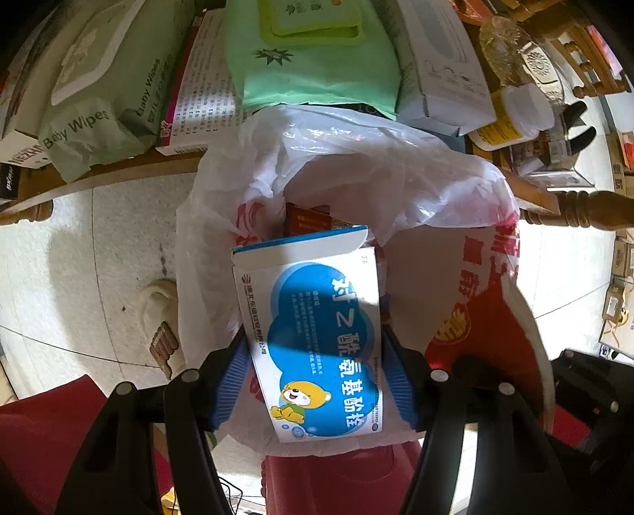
camera to point (178,92) longer than camera to point (365,264)?
(A) Yes
(B) No
A
I'd like to know the distance between point (178,92) and point (410,258).
(A) 18.0 cm
(B) 28.4 cm
B
What's the camera's distance to point (324,401)?
(A) 10.7 cm
(B) 6.7 cm
A
Depth of point (308,98) from the viewer?
(A) 11.1 cm
(B) 32.1 cm
(C) 18.8 cm
A
Point (108,318) is further than point (410,258) by how much?
(A) 14.5 cm
(B) 2.6 cm
(C) 8.2 cm
(D) 4.6 cm
D
